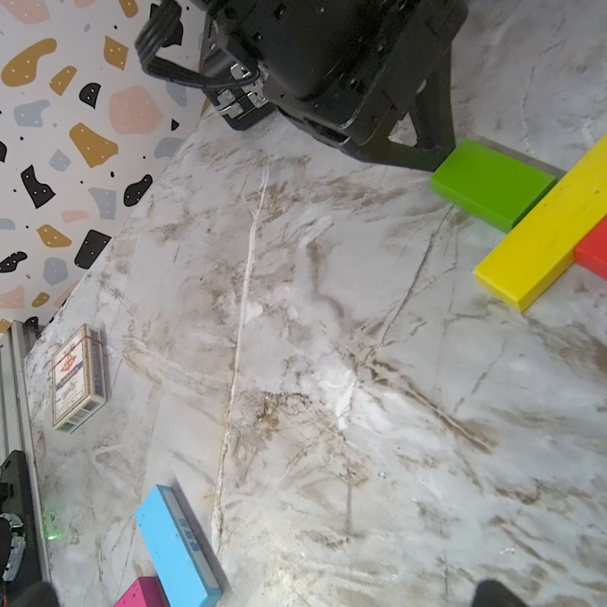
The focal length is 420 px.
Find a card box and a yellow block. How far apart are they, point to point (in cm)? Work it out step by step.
Card box: pixel (78, 376), depth ≈ 41.0 cm
Yellow block: pixel (574, 217), depth ≈ 20.0 cm
Difference in the image plane ≈ 33.7 cm
Depth difference = 41.0 − 20.0 = 21.0 cm
Straight-line distance = √(difference in the image plane² + depth difference²) = √(33.7² + 21.0²) = 39.7 cm
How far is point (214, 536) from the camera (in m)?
0.280
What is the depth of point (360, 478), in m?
0.235
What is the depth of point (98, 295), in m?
0.479
